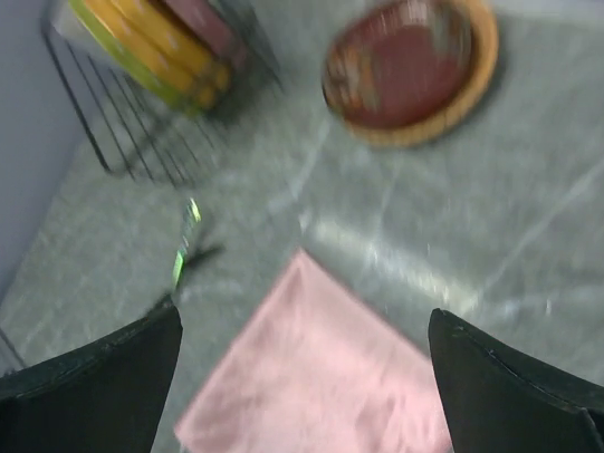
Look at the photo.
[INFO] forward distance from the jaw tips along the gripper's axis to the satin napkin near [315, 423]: 8 cm
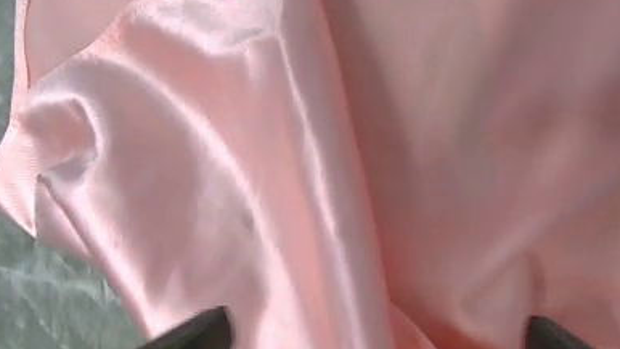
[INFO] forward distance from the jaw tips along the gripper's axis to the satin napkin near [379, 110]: 10 cm
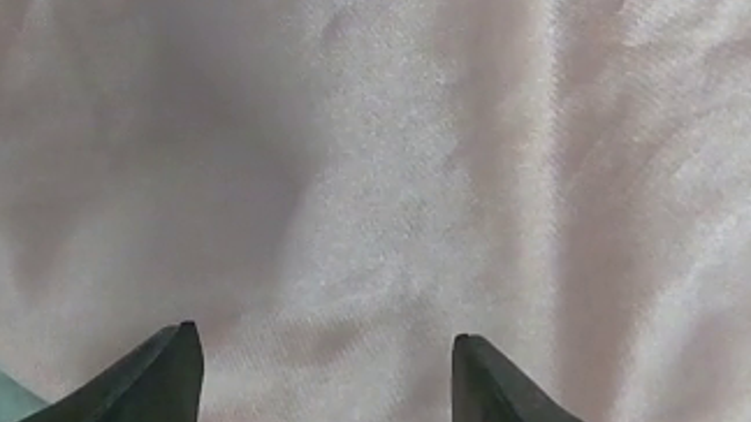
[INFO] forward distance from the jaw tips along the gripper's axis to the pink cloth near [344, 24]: 9 cm
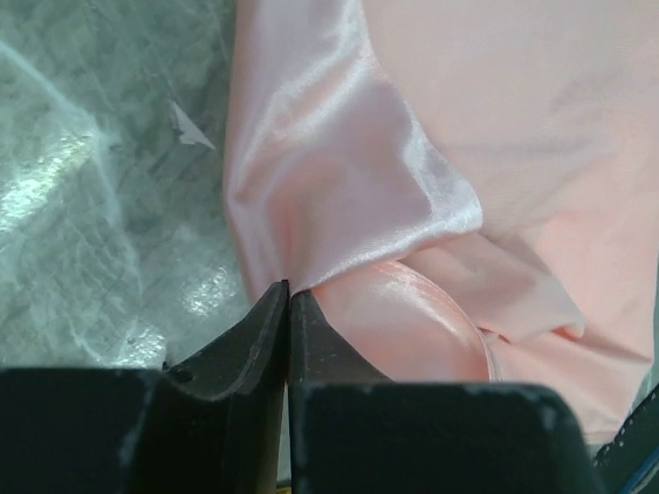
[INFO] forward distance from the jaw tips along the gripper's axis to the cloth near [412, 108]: 13 cm
